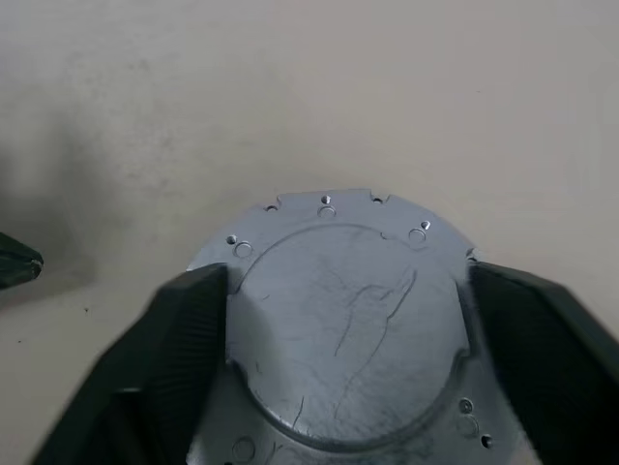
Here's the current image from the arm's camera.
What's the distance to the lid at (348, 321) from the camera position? Around 0.088 m.
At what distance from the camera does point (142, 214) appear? Around 0.158 m.
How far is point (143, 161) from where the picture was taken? Around 0.176 m.
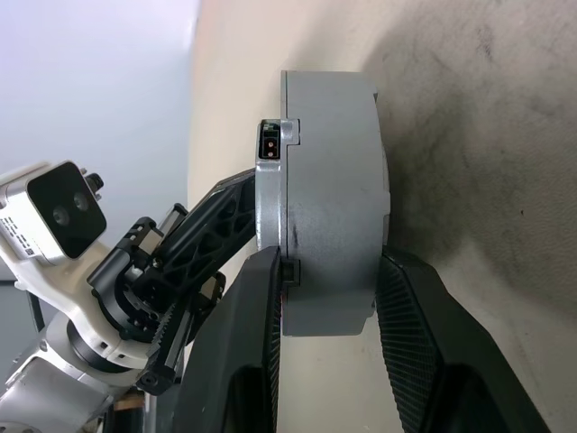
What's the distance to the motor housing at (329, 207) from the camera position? Around 0.088 m.
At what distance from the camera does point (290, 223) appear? Around 0.089 m.
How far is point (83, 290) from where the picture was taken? Around 0.159 m.
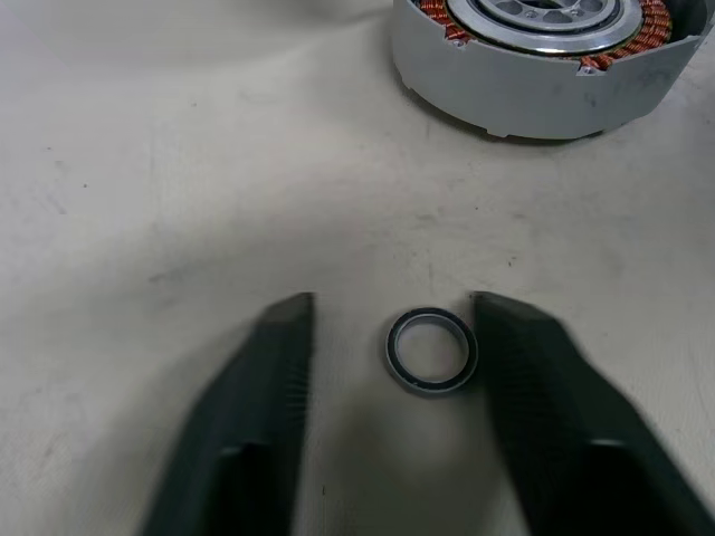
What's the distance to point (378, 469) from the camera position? Around 0.087 m.
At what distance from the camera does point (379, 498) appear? Around 0.085 m.
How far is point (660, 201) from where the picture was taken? Around 0.127 m.
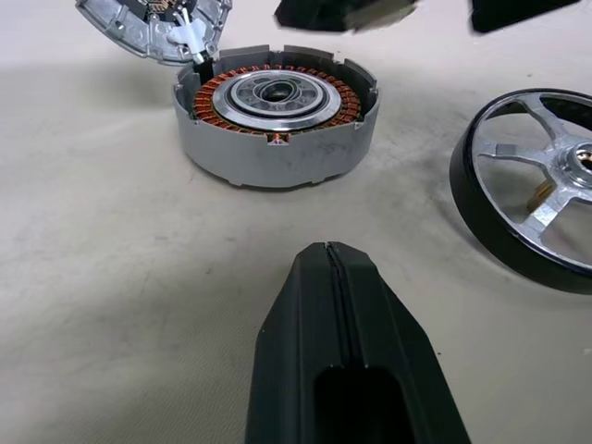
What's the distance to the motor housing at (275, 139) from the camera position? Around 0.144 m.
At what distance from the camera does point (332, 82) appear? Around 0.189 m.
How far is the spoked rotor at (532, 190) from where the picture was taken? Around 0.163 m.
